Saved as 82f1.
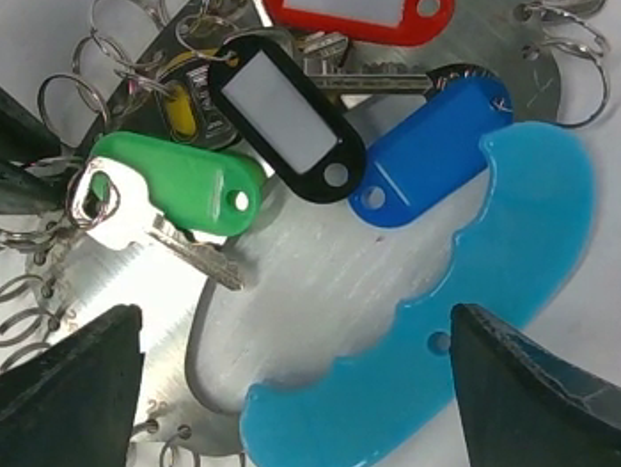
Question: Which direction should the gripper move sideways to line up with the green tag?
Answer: left

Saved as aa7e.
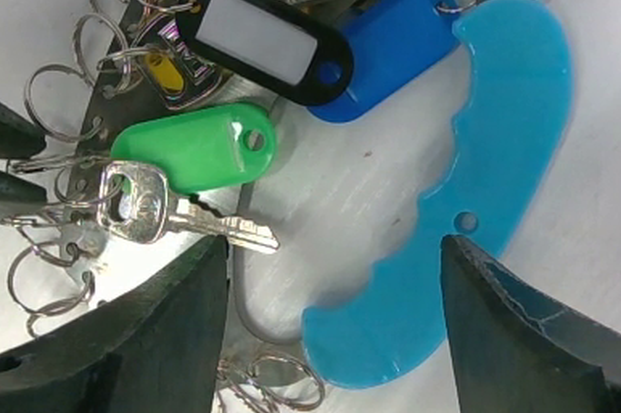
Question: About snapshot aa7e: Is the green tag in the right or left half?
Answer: left

